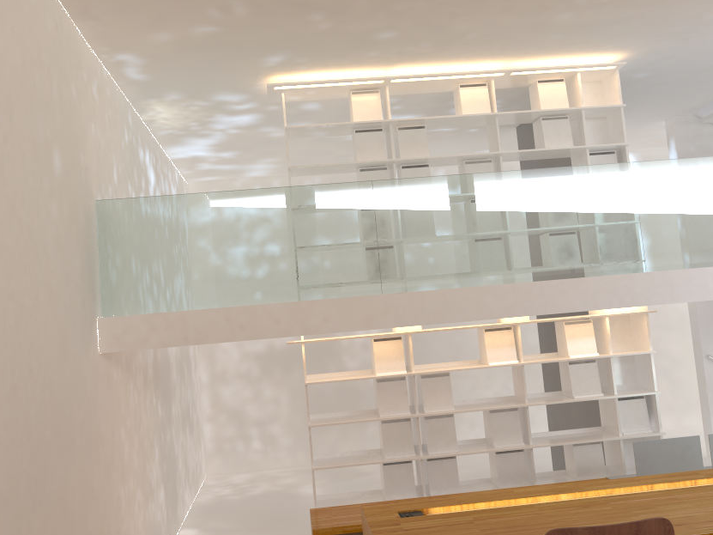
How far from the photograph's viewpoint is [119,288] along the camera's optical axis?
4.89 m

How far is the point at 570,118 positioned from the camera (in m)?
6.66

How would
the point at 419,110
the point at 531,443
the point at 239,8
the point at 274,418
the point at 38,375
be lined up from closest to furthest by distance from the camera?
the point at 38,375, the point at 239,8, the point at 531,443, the point at 419,110, the point at 274,418

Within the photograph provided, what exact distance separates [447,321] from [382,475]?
1861 mm

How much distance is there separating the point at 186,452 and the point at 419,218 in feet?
15.1

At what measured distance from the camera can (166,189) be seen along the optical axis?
8230mm

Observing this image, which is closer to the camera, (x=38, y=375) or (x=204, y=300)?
(x=38, y=375)

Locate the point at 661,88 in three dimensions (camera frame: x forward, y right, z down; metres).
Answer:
(7.55, 3.01, -1.77)

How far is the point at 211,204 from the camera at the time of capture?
498 cm

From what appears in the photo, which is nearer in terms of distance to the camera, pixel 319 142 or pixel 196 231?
pixel 196 231

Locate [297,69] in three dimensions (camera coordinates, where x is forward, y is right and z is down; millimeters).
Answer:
(5945, -467, -1562)

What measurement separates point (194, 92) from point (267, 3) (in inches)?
70.6

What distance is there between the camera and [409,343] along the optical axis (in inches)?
243

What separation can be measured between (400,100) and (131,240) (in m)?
3.22

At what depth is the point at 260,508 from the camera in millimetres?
8006

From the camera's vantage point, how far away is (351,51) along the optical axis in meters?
5.67

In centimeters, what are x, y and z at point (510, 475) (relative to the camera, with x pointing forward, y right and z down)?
(622, 124, 167)

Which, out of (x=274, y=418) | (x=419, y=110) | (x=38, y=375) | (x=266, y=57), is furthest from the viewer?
(x=274, y=418)

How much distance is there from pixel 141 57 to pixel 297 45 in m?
1.12

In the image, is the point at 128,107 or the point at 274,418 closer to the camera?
the point at 128,107

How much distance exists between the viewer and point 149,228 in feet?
16.2

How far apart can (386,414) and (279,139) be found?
11.5 ft

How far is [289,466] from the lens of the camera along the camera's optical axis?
10059mm
